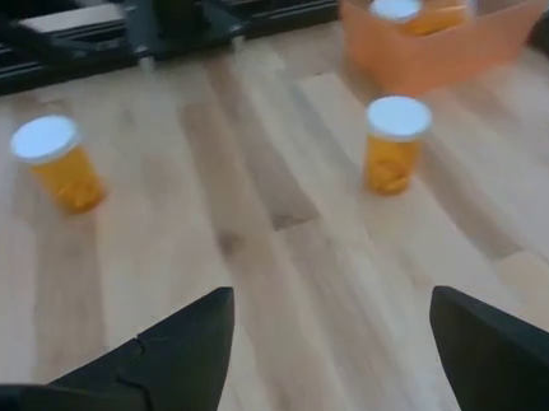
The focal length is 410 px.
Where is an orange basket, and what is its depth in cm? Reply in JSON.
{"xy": [413, 62], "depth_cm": 38.6}
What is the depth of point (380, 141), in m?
0.295
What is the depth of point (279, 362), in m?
0.257
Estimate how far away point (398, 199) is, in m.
0.335
